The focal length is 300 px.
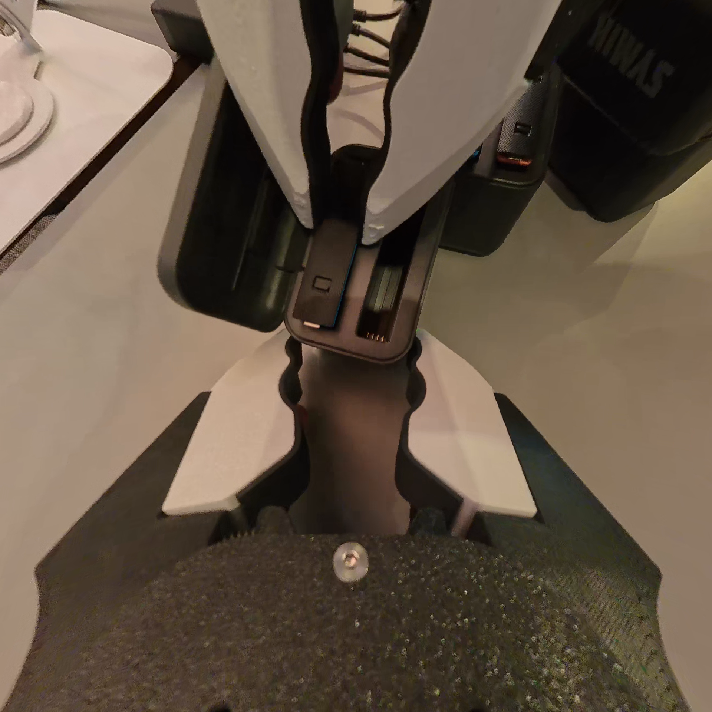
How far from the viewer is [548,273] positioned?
0.161m

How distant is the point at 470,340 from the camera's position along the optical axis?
0.153 meters

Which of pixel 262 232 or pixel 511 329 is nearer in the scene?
pixel 262 232

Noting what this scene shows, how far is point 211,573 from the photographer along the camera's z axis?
0.047 m

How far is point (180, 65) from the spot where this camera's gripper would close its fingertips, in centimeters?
26.0

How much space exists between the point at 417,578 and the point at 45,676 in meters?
0.053

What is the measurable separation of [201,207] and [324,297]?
1.69 inches

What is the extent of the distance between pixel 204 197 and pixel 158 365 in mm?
114

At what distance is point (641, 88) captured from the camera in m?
0.113

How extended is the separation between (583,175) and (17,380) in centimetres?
31.7

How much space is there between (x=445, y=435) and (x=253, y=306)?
0.075m

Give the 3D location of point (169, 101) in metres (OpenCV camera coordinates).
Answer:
(-0.133, -0.182, 0.213)

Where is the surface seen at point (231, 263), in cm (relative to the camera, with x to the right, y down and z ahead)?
(-3.8, -2.8, 9.2)

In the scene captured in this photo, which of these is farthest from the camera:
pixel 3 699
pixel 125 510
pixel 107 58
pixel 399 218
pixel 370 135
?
pixel 107 58

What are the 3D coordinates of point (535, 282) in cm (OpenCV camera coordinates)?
(9.6, -3.9, 16.0)

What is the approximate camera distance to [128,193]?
7.54 inches

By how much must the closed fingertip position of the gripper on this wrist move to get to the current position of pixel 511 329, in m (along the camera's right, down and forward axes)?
(0.081, -0.004, 0.010)

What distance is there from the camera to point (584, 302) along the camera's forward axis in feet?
0.508

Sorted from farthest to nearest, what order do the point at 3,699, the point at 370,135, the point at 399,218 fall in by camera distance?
the point at 370,135 → the point at 3,699 → the point at 399,218

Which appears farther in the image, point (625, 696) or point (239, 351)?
point (239, 351)

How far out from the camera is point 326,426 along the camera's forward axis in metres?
0.144

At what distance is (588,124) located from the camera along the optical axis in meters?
0.140

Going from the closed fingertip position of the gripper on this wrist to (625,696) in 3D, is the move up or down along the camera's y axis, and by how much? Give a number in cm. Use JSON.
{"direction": "down", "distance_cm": 5.2}

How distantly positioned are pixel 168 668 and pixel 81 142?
11.56 inches

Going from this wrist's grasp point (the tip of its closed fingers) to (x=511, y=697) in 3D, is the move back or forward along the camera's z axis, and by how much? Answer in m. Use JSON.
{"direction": "back", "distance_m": 0.107}

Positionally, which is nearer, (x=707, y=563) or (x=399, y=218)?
(x=399, y=218)

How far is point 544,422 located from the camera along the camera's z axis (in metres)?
0.140
